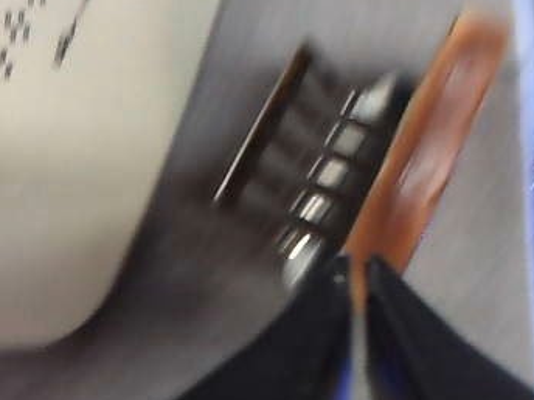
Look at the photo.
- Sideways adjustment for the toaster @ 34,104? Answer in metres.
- 0.107 metres to the left
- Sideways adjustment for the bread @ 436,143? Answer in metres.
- 0.020 metres to the right
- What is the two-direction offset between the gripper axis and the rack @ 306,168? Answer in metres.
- 0.026 metres to the left / 0.064 metres down
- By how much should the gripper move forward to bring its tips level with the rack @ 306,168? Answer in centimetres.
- 21.1 centimetres
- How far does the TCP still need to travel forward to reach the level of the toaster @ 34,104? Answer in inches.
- 4.6 inches
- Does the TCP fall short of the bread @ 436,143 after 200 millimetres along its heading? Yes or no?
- No
